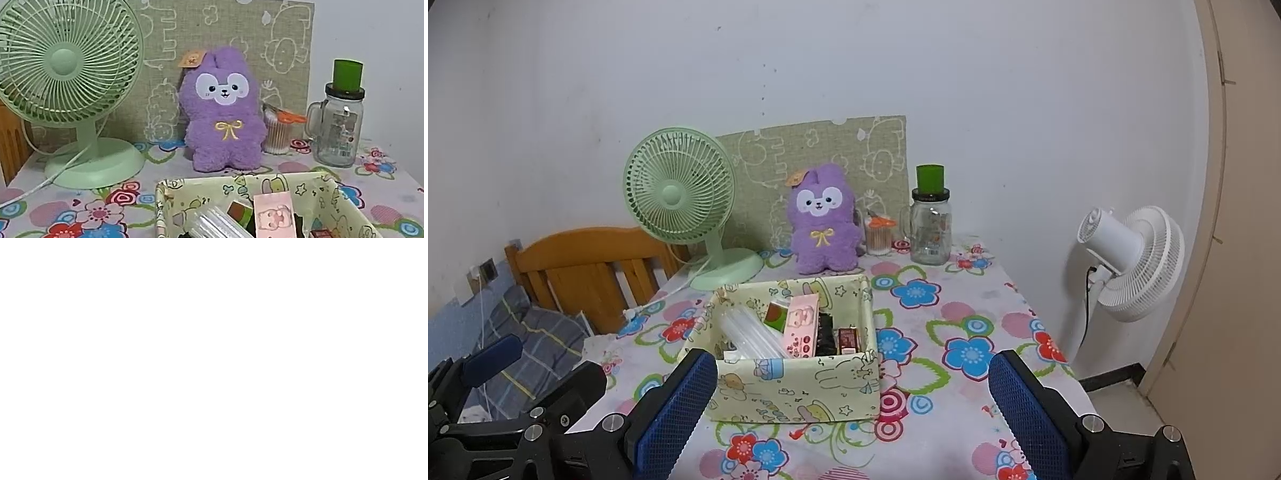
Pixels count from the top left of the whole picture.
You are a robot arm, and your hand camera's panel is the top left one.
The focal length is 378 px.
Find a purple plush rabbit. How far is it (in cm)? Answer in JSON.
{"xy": [223, 116], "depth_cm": 61.4}
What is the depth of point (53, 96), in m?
0.476
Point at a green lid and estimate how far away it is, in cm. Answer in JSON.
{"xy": [348, 75], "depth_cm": 58.3}
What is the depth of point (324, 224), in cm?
39.9
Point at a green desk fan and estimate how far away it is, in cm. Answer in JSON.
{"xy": [67, 68], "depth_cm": 45.5}
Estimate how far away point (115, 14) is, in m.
0.459
